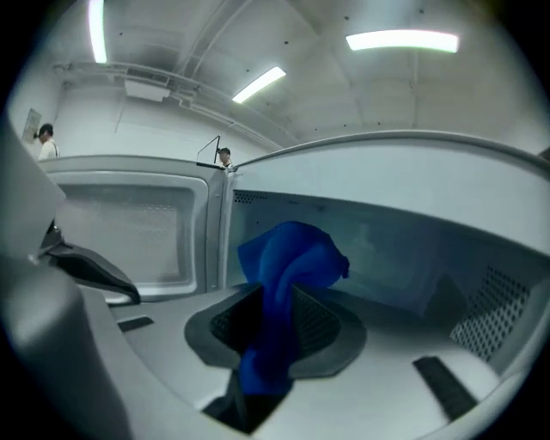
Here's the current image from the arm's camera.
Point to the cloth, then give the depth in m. (288, 258), 0.106 m
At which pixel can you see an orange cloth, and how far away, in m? No orange cloth in view, so I can't say.
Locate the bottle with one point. The camera can't see the bottle from here.
